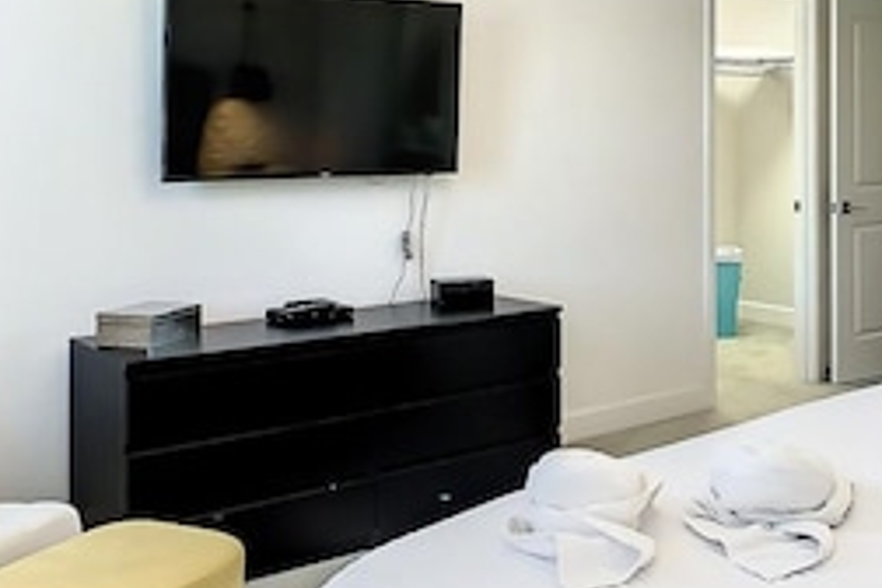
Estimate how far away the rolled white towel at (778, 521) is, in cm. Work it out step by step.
Opposite edges: (706, 471), (835, 543)
Real size ≈ 23.3 cm
Size in pixels = √((835 - 706)² + (543 - 471)²) = 148 px
Focal length ≈ 1120 px
Distance from the camera = focal length · real size / size in pixels = 1120 · 23.3 / 148 = 176.3 cm
